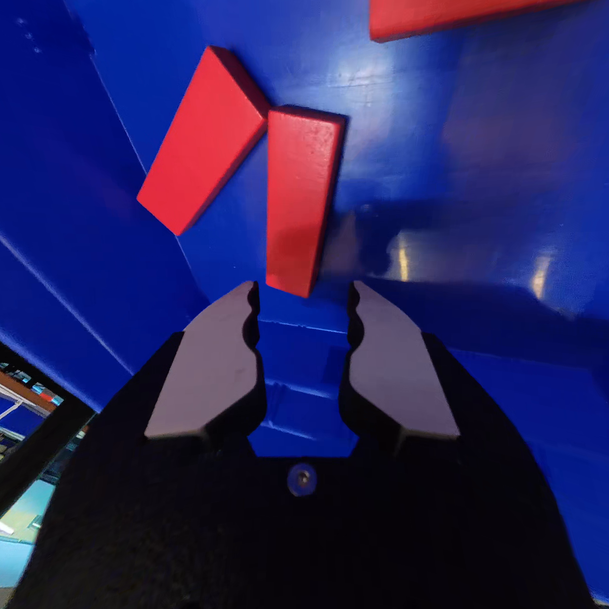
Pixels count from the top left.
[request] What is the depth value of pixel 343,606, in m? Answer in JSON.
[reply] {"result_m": 0.036}
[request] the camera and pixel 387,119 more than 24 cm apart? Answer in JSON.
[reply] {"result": false}
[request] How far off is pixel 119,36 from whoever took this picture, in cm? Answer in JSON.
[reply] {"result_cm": 11.1}
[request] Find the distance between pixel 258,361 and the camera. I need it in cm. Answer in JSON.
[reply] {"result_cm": 7.9}
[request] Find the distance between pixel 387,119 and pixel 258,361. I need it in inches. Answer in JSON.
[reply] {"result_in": 4.2}
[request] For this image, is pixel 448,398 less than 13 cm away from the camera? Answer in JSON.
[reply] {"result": true}
